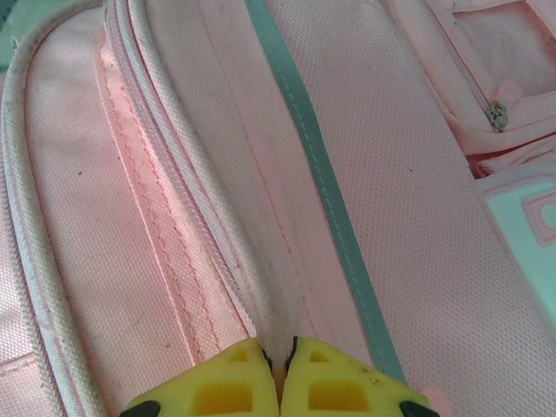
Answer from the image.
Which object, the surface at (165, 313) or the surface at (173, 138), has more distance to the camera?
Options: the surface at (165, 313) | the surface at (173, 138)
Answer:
the surface at (165, 313)
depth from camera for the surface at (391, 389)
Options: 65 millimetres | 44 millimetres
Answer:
65 millimetres
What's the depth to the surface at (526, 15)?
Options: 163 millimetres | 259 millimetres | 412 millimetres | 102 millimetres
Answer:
259 millimetres
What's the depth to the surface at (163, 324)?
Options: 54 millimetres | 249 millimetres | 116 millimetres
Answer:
116 millimetres
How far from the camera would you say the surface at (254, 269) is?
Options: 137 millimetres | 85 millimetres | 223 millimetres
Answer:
85 millimetres
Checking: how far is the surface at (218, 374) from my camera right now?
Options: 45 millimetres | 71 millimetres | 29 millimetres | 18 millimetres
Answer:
71 millimetres
